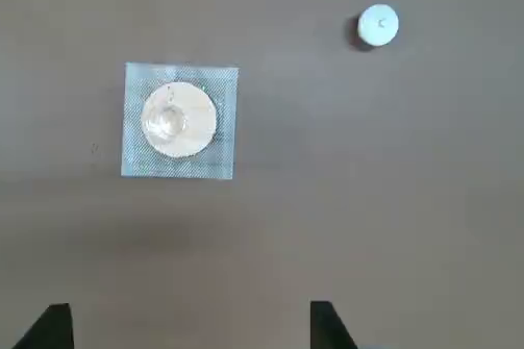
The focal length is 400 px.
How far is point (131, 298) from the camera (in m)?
0.603
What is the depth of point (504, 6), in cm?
54.0
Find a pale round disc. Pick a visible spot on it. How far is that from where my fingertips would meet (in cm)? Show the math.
Where the fingertips would meet: pixel (194, 304), depth ≈ 15.6 cm
Pale round disc: pixel (179, 120), depth ≈ 44.4 cm
Ahead = object depth − fingertip depth = 44.4 − 15.6 = 28.8 cm
Right of the fingertips ≈ -3.2 cm
Down from the fingertips ≈ -10.2 cm
Straight-line distance = √(ahead² + right² + down²) = √(28.8² + (-3.2)² + (-10.2)²) = 30.7 cm
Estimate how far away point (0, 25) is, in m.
0.566
